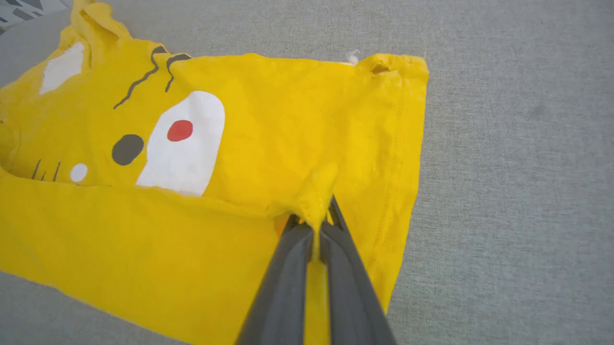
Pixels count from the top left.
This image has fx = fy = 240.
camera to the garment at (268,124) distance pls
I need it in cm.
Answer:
17.8 centimeters
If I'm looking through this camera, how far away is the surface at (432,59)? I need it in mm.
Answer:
176 millimeters
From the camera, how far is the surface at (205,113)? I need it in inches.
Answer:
7.5 inches
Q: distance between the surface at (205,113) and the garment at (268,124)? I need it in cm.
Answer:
5.6 centimeters
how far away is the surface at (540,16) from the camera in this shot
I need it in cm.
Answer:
17.5 centimeters
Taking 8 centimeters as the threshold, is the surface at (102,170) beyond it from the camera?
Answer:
yes
